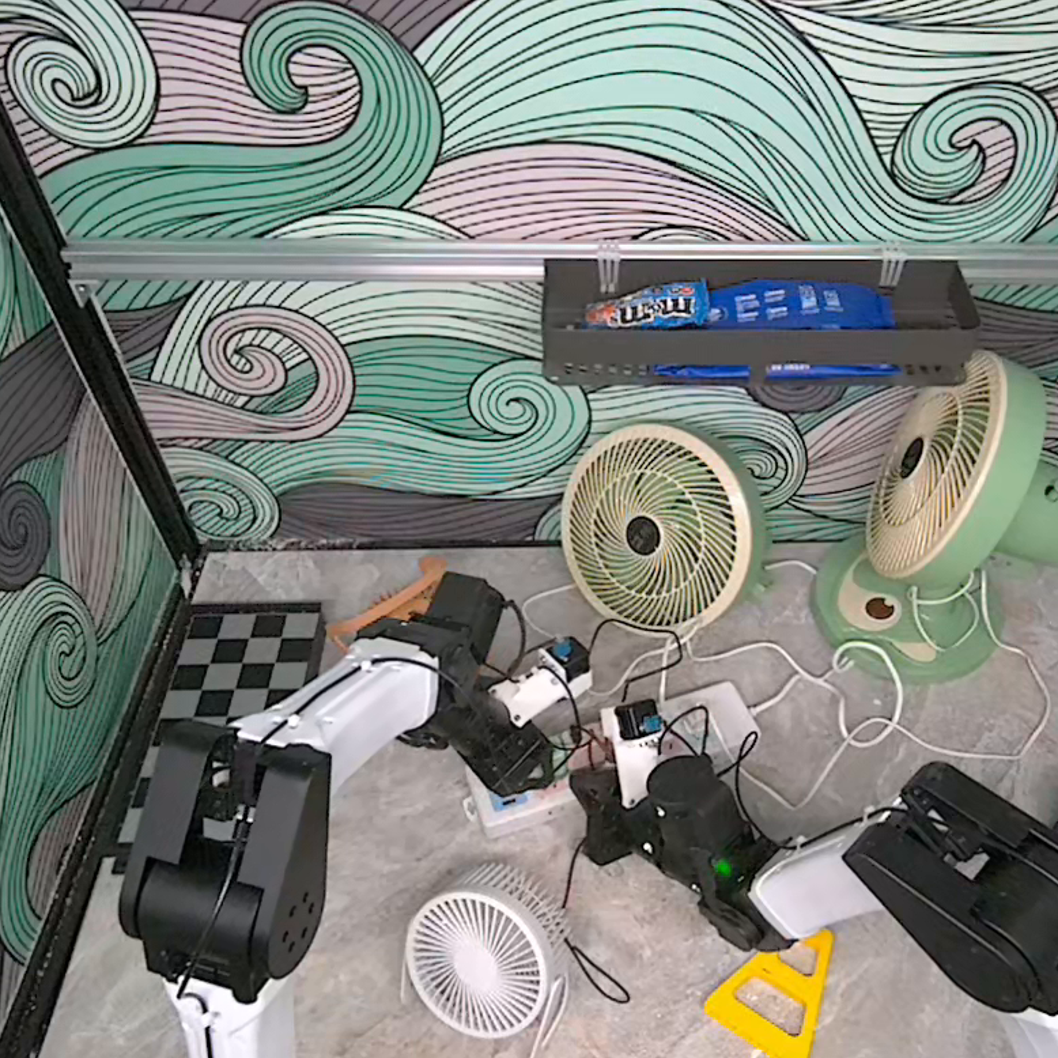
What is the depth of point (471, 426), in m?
1.149
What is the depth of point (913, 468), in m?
0.959
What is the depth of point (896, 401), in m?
1.121
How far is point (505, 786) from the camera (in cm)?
86.2
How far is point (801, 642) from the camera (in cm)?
113.7
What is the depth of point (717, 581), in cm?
104.3
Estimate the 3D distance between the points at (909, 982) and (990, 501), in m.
0.436
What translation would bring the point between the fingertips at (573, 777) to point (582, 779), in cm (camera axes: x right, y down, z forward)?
1.0, -0.1, -2.5
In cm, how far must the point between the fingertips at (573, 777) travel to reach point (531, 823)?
6.1
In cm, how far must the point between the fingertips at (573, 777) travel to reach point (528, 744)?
12.7
